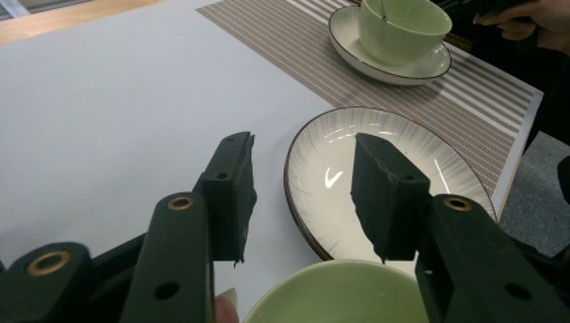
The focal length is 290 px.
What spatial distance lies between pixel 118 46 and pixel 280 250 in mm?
307

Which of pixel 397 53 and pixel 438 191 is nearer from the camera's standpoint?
pixel 438 191

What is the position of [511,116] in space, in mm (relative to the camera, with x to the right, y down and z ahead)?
(317, -63, 403)

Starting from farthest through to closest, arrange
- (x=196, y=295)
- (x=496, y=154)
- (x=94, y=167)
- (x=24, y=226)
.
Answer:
(x=496, y=154) > (x=94, y=167) > (x=24, y=226) > (x=196, y=295)

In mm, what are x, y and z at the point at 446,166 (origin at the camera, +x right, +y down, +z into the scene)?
(158, 5, 283)

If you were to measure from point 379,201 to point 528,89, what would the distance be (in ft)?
1.729

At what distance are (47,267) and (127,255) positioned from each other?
1.6 centimetres

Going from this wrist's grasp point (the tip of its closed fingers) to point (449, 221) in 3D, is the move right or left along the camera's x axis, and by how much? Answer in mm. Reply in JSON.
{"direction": "right", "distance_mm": 33}

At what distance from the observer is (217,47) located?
378 millimetres

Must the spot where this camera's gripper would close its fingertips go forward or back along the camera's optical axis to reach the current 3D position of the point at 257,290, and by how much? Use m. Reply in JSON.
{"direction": "forward", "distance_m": 0.104}

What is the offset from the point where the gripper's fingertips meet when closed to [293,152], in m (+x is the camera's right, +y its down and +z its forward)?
(0.003, -0.003, 0.141)

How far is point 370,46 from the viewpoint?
397 millimetres

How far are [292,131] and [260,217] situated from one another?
107 millimetres

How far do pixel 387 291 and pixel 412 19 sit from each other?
0.415 m

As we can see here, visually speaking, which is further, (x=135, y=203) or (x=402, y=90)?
(x=402, y=90)

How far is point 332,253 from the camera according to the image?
0.219 meters

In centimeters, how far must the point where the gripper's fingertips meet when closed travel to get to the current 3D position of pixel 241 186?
3.1

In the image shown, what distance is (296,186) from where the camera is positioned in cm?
24.2

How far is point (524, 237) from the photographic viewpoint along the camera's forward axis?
112.3 centimetres

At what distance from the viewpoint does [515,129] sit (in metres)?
0.388

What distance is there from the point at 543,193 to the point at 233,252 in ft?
5.470

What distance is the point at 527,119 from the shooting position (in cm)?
40.7

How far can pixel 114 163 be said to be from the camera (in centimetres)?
25.3

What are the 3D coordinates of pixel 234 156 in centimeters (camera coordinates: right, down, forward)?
(-1.6, -0.1, 9.1)

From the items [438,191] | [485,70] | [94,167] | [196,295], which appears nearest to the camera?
[196,295]

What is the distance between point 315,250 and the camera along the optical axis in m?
0.198
